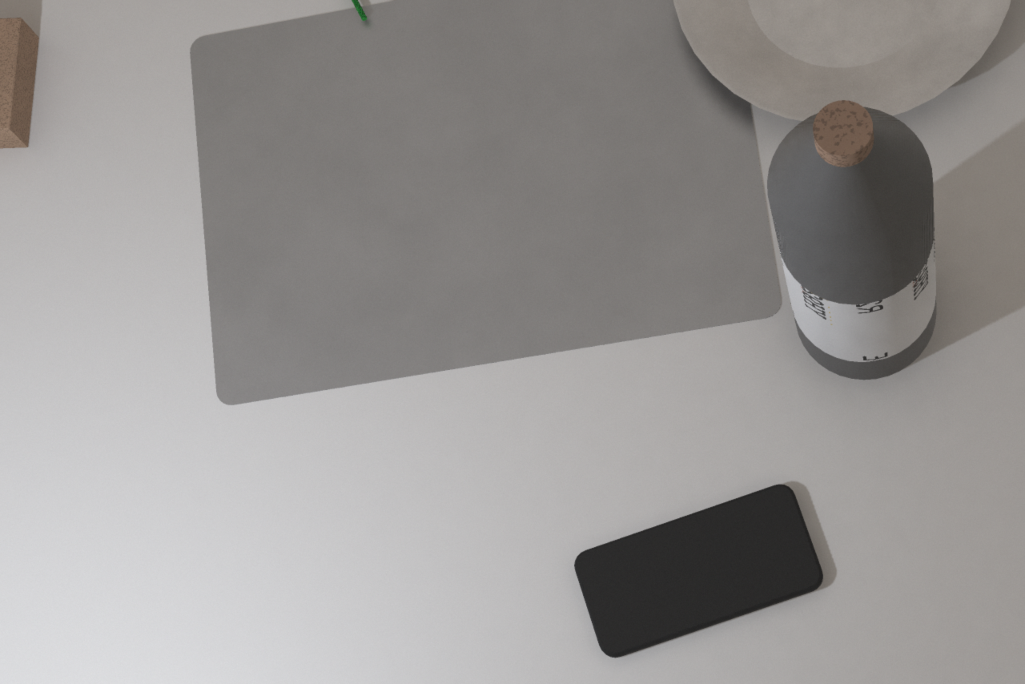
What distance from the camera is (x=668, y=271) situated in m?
1.512

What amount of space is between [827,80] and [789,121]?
0.035 metres

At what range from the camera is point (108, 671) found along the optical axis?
1503mm

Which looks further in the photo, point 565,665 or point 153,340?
point 153,340

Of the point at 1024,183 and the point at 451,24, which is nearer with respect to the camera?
the point at 1024,183

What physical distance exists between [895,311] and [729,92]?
0.251 meters

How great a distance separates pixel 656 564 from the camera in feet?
4.761

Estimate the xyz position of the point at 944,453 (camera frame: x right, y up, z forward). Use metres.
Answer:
(0.265, -0.068, 1.448)

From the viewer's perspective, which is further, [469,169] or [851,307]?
[469,169]

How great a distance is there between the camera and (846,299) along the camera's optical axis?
131.7 centimetres

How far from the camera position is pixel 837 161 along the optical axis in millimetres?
1194

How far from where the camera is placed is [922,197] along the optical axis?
49.09 inches

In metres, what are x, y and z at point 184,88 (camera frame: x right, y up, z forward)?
(-0.224, 0.173, 1.613)

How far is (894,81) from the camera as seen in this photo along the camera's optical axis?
4.953 ft

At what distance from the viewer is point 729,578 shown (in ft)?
4.726

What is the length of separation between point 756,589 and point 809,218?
291 mm

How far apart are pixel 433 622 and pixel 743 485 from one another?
211 millimetres
